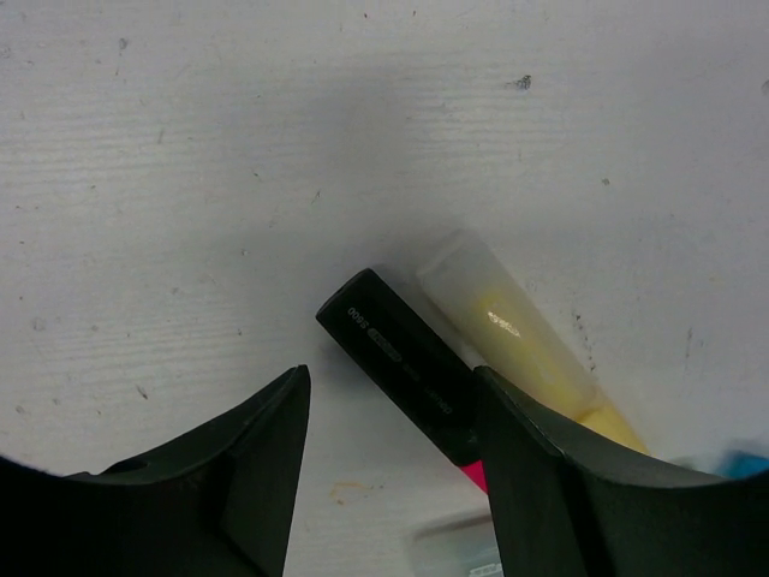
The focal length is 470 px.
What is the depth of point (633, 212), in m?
0.153
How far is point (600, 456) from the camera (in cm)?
7.7
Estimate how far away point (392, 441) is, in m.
0.175
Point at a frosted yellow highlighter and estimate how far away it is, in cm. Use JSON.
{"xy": [505, 315], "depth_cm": 14.9}
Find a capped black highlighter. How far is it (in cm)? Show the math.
Position in the image: (404, 348)
Edges: (396, 405), (452, 351)
Size in pixels = √((452 − 396)² + (405 − 351)²) = 78 px
Actual size ≈ 2.6 cm
Distance from the camera = focal length × actual size ÷ size in pixels = 470 × 2.6 ÷ 78 = 15.7 cm
